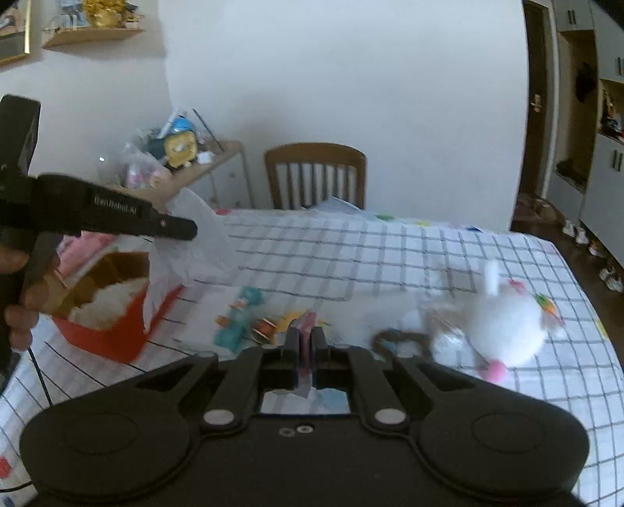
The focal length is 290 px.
farther target (the spot at 451,334, the spot at 130,183) = the spot at 130,183
the spot at 147,195 camera depth = 30 inches
front-most of the spot at 261,280, the spot at 514,354 = the spot at 514,354
farther object (the spot at 407,107 | the spot at 362,280) = the spot at 407,107
